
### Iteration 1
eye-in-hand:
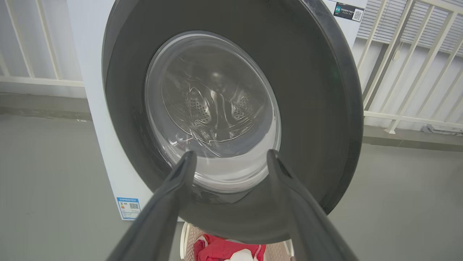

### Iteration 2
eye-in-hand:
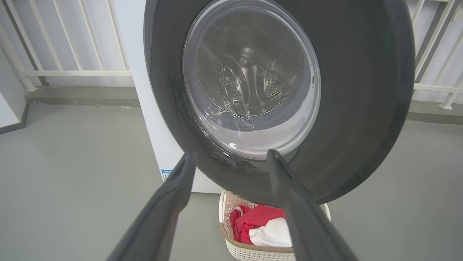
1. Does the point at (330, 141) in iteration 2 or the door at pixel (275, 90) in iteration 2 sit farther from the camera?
The door at pixel (275, 90) in iteration 2.
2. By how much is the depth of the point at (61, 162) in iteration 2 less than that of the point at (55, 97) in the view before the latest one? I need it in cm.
36.3 centimetres.
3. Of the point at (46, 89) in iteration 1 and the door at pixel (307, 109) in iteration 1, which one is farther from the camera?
The point at (46, 89) in iteration 1.
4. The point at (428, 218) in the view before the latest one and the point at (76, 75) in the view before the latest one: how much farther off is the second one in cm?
32.5 centimetres.
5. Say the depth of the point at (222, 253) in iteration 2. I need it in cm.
50.6 centimetres.
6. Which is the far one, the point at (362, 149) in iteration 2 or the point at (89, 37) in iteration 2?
The point at (89, 37) in iteration 2.
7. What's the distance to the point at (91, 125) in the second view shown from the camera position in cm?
112.5 centimetres.
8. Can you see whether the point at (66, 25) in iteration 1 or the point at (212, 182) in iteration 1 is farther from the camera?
The point at (66, 25) in iteration 1.
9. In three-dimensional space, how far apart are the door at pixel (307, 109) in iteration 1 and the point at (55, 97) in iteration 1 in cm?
167.7 centimetres.
